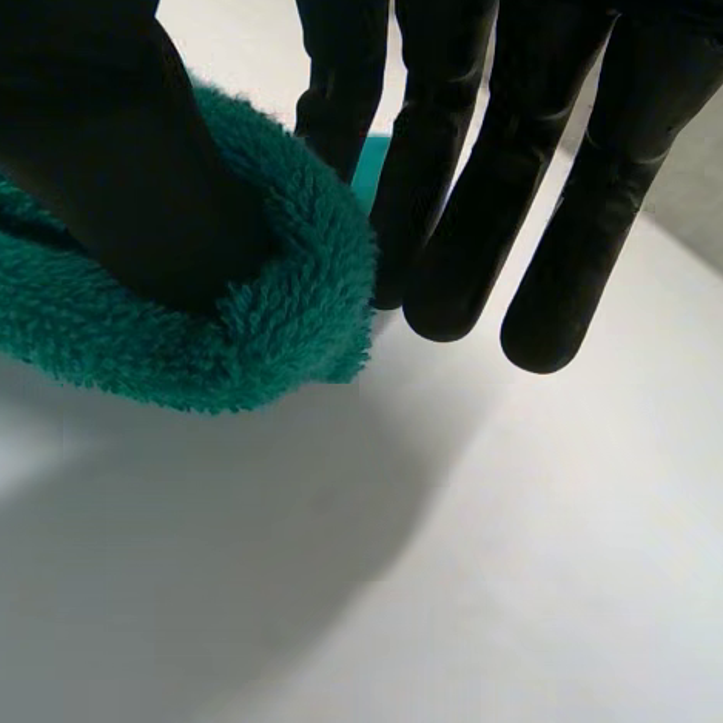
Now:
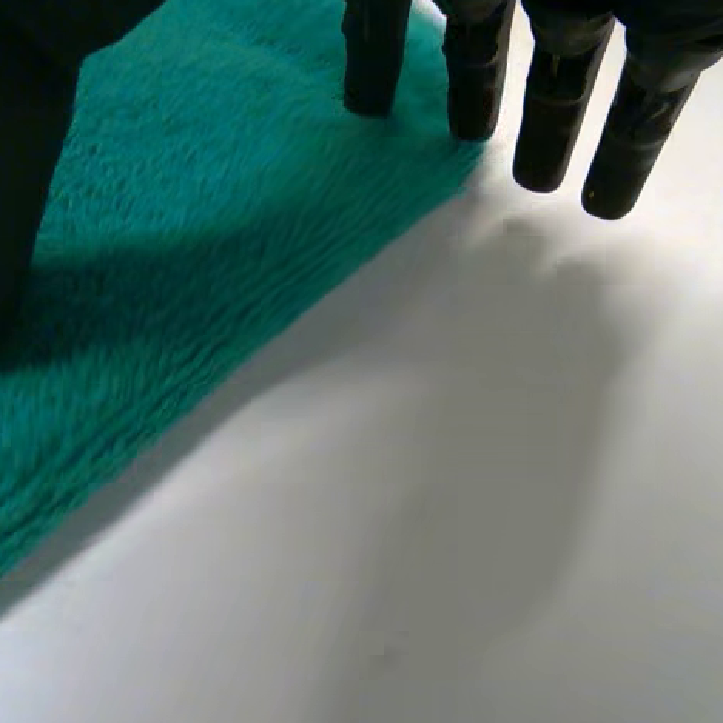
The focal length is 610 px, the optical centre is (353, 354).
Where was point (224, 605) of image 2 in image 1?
out of view
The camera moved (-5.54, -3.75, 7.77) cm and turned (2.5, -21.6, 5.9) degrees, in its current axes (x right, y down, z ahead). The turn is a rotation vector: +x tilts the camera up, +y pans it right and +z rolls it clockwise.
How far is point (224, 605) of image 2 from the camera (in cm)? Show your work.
In image 1: out of view, so can't triangulate
Depth: about 19.1 cm
